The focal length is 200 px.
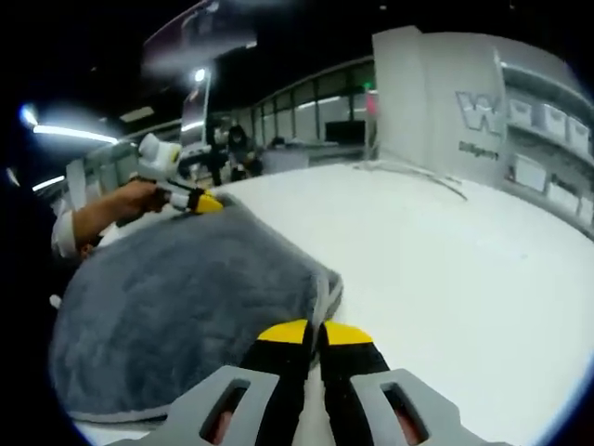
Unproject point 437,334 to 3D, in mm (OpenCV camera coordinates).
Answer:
(94, 76, 109)

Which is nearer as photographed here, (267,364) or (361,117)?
(267,364)

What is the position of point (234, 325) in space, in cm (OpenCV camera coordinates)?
(-5.2, 6.5, 11.8)

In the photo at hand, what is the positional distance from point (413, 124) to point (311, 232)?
2.477m

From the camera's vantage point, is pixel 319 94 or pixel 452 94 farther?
pixel 319 94

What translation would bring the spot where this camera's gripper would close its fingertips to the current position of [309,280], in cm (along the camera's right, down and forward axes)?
(-1.2, -1.5, 3.3)

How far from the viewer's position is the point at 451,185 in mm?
490

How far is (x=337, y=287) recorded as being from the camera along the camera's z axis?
5.75 inches

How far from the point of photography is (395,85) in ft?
5.963

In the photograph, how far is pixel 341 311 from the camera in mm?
142

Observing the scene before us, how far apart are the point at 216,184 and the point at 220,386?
79.6 centimetres

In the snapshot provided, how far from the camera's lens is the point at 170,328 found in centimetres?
10.8

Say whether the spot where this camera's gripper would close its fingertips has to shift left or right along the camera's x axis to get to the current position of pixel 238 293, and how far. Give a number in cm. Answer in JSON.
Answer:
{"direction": "left", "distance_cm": 6.8}

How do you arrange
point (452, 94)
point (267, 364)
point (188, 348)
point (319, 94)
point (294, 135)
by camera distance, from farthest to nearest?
1. point (294, 135)
2. point (319, 94)
3. point (452, 94)
4. point (188, 348)
5. point (267, 364)

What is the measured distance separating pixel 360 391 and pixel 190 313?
135 millimetres

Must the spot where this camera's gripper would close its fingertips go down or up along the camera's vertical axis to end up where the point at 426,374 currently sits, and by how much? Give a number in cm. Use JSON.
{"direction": "down", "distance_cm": 3.5}

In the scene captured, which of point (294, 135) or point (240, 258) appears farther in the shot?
point (294, 135)

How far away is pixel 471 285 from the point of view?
0.143m

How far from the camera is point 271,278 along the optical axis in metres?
0.162

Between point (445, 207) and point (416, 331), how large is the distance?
0.313m

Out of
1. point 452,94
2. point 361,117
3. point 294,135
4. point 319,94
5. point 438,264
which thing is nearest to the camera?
point 438,264

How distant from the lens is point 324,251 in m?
0.220

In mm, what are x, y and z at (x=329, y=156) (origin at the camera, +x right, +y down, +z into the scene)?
(227, -894, 2219)

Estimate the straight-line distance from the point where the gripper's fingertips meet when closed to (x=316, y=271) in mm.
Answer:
45

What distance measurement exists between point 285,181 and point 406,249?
0.418 metres

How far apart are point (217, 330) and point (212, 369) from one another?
0.031 m

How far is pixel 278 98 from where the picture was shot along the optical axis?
4383mm
